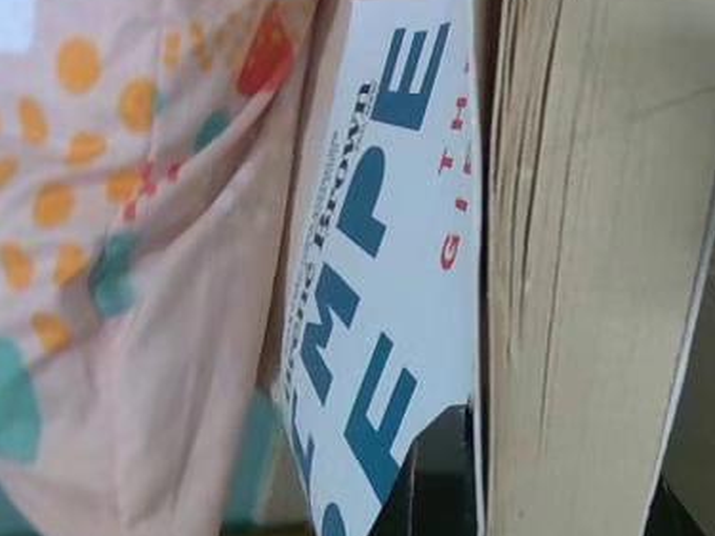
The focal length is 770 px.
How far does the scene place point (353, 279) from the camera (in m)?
0.186

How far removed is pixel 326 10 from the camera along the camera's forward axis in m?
0.305

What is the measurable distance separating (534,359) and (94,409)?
256mm

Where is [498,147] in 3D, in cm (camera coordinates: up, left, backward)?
(1.0, -1.2, -6.5)

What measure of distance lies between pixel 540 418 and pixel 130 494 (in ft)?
0.846

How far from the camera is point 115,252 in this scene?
0.924 feet

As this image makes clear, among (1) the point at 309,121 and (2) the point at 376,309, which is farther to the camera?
(1) the point at 309,121

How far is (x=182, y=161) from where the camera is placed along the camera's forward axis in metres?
0.285

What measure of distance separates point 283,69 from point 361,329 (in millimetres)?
156

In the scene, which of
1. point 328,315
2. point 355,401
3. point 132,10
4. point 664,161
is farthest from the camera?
point 132,10

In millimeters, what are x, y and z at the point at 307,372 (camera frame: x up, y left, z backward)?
(-27, 12, -203)

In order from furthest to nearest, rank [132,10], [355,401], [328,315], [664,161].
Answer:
1. [132,10]
2. [328,315]
3. [355,401]
4. [664,161]

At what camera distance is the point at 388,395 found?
0.149m

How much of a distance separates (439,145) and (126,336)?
16.7 cm

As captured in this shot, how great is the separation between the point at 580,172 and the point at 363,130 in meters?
0.150

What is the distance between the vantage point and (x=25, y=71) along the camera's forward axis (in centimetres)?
28.6

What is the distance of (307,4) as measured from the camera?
0.976ft

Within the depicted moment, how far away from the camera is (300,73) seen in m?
0.306

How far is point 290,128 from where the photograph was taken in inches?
11.92

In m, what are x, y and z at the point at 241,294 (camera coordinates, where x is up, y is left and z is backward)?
(-0.010, 0.042, -0.295)

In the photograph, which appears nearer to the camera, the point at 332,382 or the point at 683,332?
the point at 683,332

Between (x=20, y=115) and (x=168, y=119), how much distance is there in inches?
2.09

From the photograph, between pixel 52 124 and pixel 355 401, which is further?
pixel 52 124
